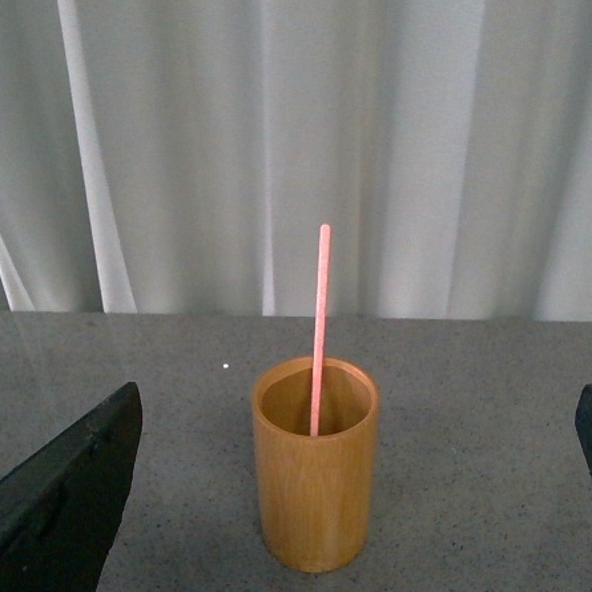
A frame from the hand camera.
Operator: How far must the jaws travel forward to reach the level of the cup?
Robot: 13.9 centimetres.
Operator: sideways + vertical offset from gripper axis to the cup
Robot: Left 0.3 centimetres, down 19.4 centimetres.
